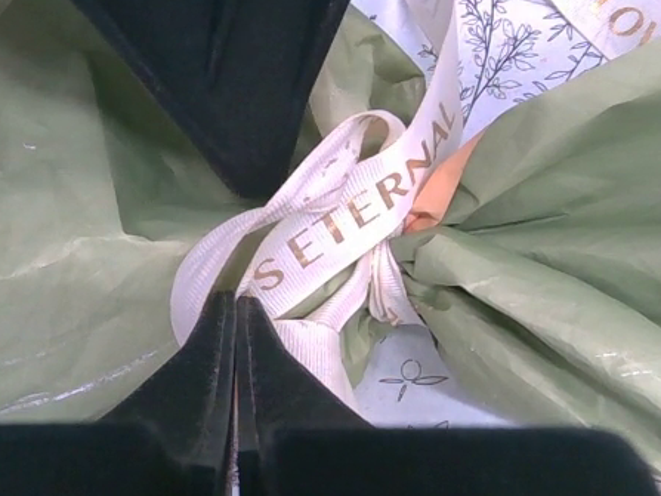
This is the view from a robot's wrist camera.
Prompt: Which object lies further away from the lens, the point at (349, 54) or the point at (64, 264)?
Response: The point at (349, 54)

Prompt: Can you tell me which is farther away, the point at (470, 200) or the point at (259, 43)?
Response: The point at (470, 200)

Prompt: If I drew a straight line from the point at (470, 200) to the point at (349, 54), how long would it be?
Response: Approximately 53 mm

